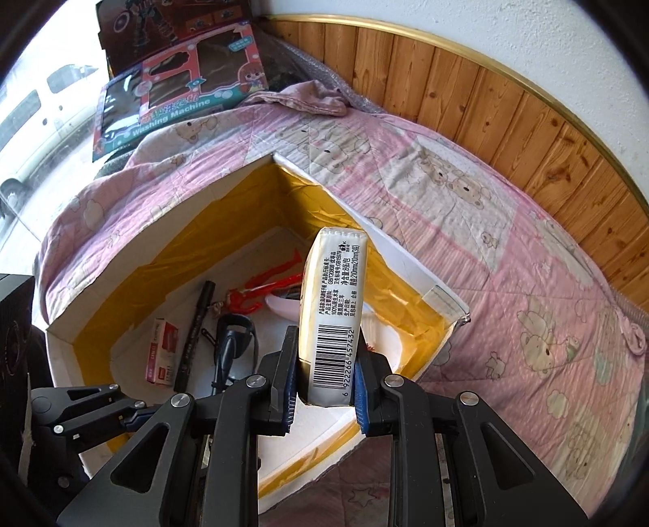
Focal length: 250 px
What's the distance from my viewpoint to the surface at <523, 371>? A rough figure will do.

Roughly 0.23 meters from the viewpoint.

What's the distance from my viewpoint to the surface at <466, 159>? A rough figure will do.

Roughly 0.41 meters from the viewpoint.

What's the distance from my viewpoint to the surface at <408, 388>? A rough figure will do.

Roughly 0.07 meters from the viewpoint.

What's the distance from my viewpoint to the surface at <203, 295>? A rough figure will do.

Roughly 0.26 meters from the viewpoint.

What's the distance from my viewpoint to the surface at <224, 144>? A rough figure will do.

Roughly 0.43 meters from the viewpoint.

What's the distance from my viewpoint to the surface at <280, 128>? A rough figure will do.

Roughly 0.45 meters from the viewpoint.

